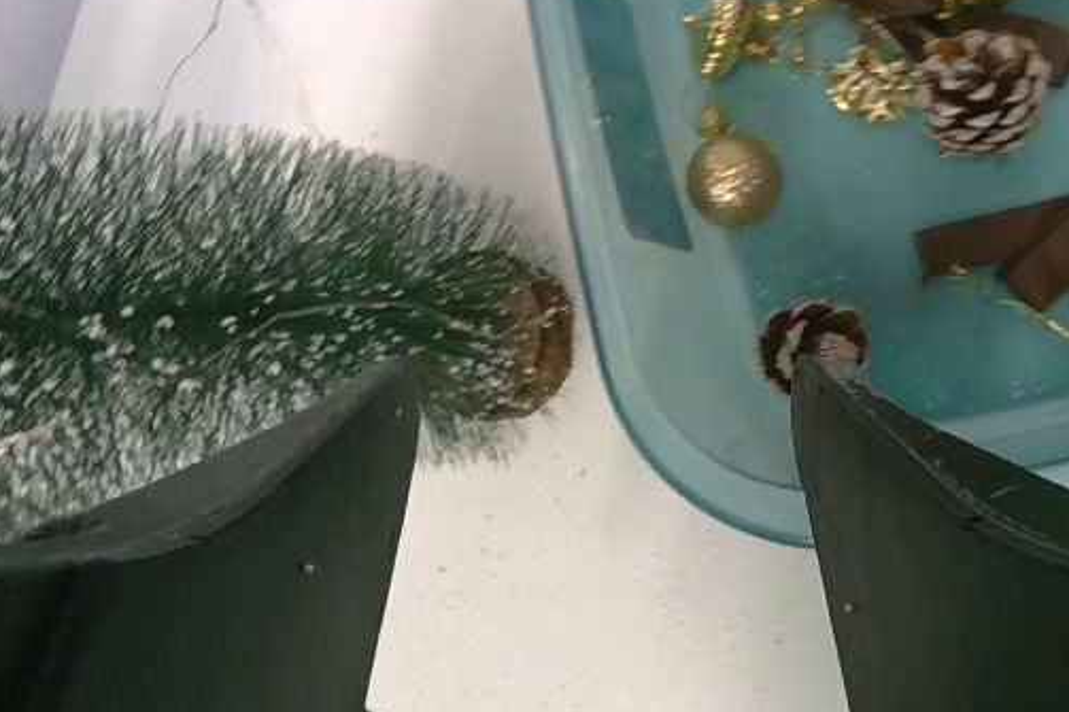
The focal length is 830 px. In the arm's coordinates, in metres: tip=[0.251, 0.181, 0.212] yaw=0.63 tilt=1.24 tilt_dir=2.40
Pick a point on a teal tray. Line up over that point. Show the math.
Teal tray: at (681, 292)
Spot straight below the gripper: (872, 455)
Offset right in the image ≈ -0.054 m
Offset up in the image ≈ 0.060 m
Image right, in the arm's axes = (cos(yaw), sin(yaw)) = (cos(0.63), sin(0.63)) = (0.808, 0.589)
Image up, in the arm's axes = (-sin(yaw), cos(yaw)) = (-0.589, 0.808)
Move = offset right × image right + offset up × image up = -0.054 × (0.808, 0.589) + 0.060 × (-0.589, 0.808) = (-0.079, 0.017) m
Target = tip + move = (0.251, 0.181) + (-0.079, 0.017) = (0.172, 0.198) m
Length of the move = √((-0.079)² + 0.017²) = 0.081 m
Lined up already (within 0.02 m)? 0.081 ≥ 0.02, so no
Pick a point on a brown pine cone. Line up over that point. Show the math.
Brown pine cone: at (827, 330)
Spot straight below the gripper: (872, 455)
Offset right in the image ≈ -0.004 m
Offset up in the image ≈ 0.042 m
Image right, in the arm's axes = (cos(yaw), sin(yaw)) = (cos(0.63), sin(0.63)) = (0.808, 0.589)
Image up, in the arm's axes = (-sin(yaw), cos(yaw)) = (-0.589, 0.808)
Move = offset right × image right + offset up × image up = -0.004 × (0.808, 0.589) + 0.042 × (-0.589, 0.808) = (-0.028, 0.032) m
Target = tip + move = (0.251, 0.181) + (-0.028, 0.032) = (0.223, 0.213) m
Length of the move = √((-0.028)² + 0.032²) = 0.043 m
Lined up already (within 0.02 m)? 0.043 ≥ 0.02, so no
